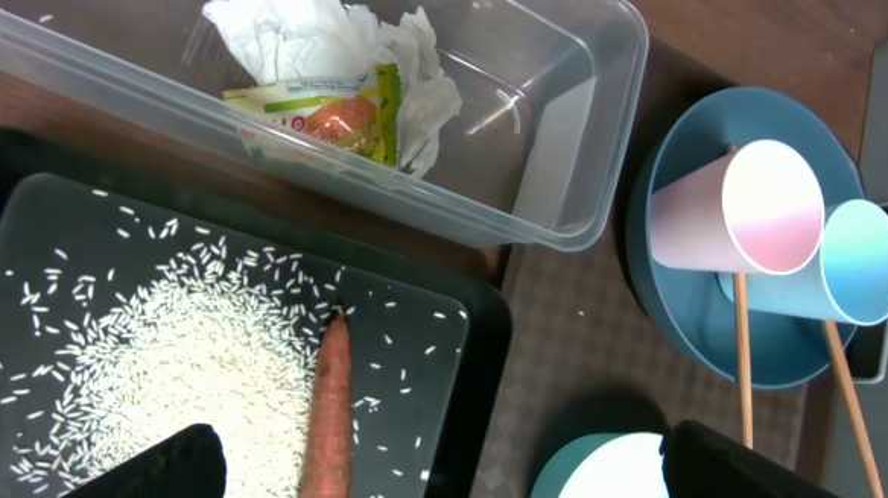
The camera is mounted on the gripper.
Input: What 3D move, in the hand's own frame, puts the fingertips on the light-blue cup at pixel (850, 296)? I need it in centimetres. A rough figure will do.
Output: Right by 26 centimetres, down by 8 centimetres, forward by 20 centimetres.
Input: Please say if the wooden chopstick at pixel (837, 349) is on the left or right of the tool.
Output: Right.
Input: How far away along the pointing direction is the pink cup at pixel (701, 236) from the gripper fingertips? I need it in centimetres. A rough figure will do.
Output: 20 centimetres.
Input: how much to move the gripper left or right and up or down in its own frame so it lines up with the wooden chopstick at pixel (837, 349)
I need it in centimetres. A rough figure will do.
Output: Right by 27 centimetres, down by 12 centimetres.
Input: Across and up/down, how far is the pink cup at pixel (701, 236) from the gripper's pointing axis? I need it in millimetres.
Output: Right by 152 millimetres, down by 33 millimetres.
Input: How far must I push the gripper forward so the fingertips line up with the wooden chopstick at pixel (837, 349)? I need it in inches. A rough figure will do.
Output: 8 inches.
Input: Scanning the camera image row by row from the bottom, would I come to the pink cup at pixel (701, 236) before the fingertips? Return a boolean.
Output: False.
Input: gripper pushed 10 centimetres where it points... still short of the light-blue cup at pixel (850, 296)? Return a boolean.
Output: True
